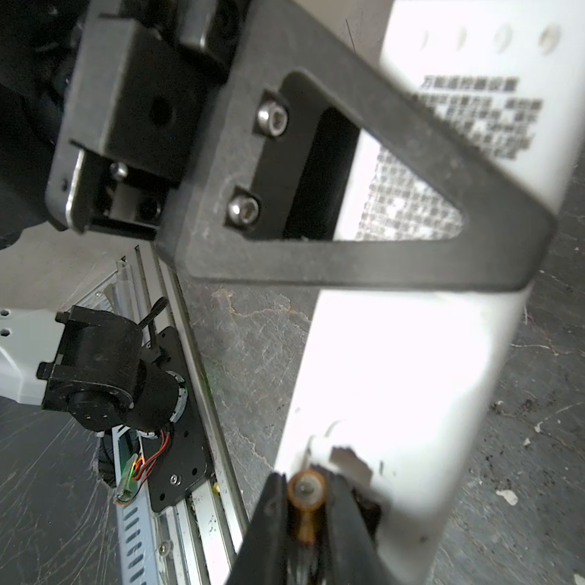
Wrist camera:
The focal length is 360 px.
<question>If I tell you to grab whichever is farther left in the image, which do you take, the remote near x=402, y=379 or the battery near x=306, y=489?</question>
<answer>the battery</answer>
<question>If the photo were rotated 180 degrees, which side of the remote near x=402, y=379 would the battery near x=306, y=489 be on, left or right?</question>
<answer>right</answer>
